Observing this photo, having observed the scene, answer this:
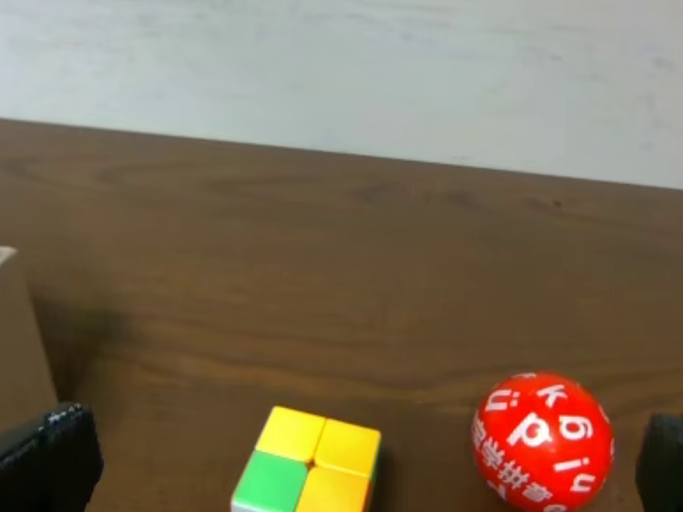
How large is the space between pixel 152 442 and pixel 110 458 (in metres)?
0.020

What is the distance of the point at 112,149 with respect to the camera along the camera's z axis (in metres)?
0.575

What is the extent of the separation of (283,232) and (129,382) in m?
0.186

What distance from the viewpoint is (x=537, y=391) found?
0.254 meters

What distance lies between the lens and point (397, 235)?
0.480 meters

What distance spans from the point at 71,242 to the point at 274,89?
0.842 ft

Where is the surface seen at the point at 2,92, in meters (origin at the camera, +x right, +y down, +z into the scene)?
(-0.357, -0.172, 0.608)

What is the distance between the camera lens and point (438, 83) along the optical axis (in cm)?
56.7

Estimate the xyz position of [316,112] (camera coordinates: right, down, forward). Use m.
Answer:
(-0.025, -0.149, 0.593)

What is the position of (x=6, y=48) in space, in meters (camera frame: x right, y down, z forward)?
(-0.339, -0.210, 0.582)

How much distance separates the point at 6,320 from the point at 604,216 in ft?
1.619

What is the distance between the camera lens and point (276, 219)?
0.487 meters

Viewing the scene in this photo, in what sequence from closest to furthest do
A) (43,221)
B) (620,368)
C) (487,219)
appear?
(620,368) → (43,221) → (487,219)

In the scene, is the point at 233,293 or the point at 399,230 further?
the point at 399,230

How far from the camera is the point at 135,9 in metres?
0.551

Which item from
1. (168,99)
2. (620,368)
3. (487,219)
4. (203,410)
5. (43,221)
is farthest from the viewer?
(168,99)

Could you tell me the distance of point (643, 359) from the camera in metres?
0.371

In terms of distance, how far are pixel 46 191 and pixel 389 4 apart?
0.350 meters

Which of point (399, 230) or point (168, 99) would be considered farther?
point (168, 99)

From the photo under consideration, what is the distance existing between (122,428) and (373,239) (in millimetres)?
243

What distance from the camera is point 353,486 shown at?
0.221 metres

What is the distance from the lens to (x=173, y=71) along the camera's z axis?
581 millimetres

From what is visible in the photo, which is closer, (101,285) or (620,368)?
(620,368)
